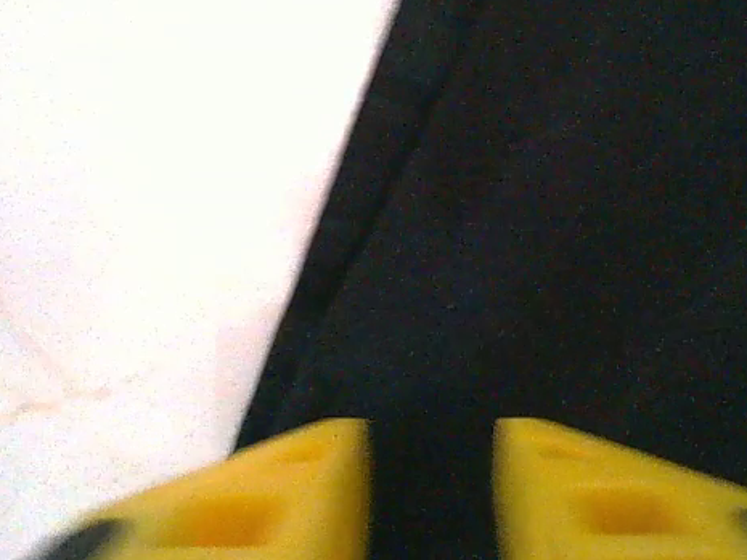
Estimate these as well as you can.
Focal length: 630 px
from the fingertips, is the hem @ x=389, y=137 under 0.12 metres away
Yes.
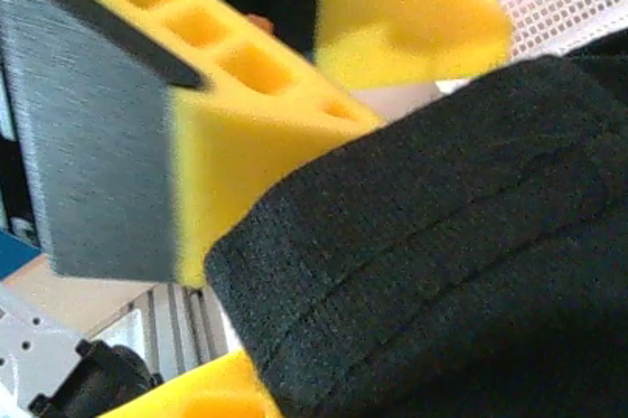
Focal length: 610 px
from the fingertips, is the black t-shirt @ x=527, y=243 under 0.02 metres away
No.
